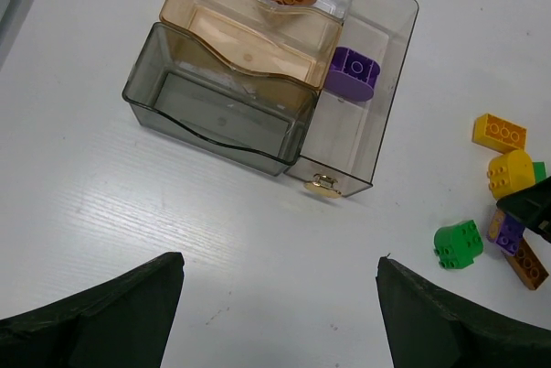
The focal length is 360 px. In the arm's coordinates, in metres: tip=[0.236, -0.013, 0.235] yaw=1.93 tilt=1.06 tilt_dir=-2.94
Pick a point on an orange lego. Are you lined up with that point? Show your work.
Orange lego: pixel (498, 135)
Where the gripper would land, going straight down: (226, 272)
Error right in the image ≈ 0.332 m
Error up in the image ≈ 0.178 m
Image right, in the arm's axes = (cos(yaw), sin(yaw)) = (cos(1.93), sin(1.93)) = (-0.352, 0.936)
Image up, in the arm's axes = (-sin(yaw), cos(yaw)) = (-0.936, -0.352)
Move = error right × image right + error up × image up = 0.332 × (-0.352, 0.936) + 0.178 × (-0.936, -0.352) = (-0.283, 0.248) m
Target = tip + move = (0.236, -0.013) + (-0.283, 0.248) = (-0.047, 0.235) m
Length of the move = √((-0.283)² + 0.248²) = 0.376 m
Lined up (within 0.02 m)? 0.376 ≥ 0.02, so no
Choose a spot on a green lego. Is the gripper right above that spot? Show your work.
Green lego: pixel (458, 243)
Where the gripper would land, going straight down: (226, 272)
Error right in the image ≈ 0.255 m
Error up in the image ≈ 0.037 m
Image right, in the arm's axes = (cos(yaw), sin(yaw)) = (cos(1.93), sin(1.93)) = (-0.352, 0.936)
Image up, in the arm's axes = (-sin(yaw), cos(yaw)) = (-0.936, -0.352)
Move = error right × image right + error up × image up = 0.255 × (-0.352, 0.936) + 0.037 × (-0.936, -0.352) = (-0.124, 0.226) m
Target = tip + move = (0.236, -0.013) + (-0.124, 0.226) = (0.112, 0.213) m
Length of the move = √((-0.124)² + 0.226²) = 0.258 m
Lined up (within 0.02 m)? 0.258 ≥ 0.02, so no
